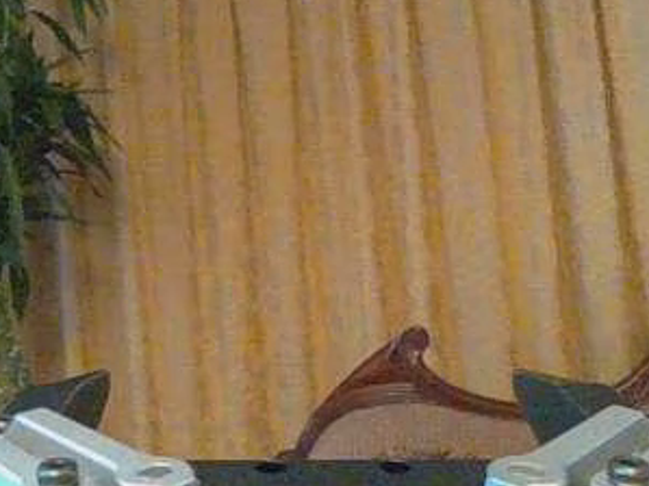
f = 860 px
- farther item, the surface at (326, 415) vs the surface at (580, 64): surface at (580, 64)
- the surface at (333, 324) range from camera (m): 2.5
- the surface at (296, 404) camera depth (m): 2.5
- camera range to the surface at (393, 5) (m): 2.5
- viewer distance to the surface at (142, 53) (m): 2.6
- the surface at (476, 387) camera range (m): 2.4
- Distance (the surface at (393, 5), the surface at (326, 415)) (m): 1.2
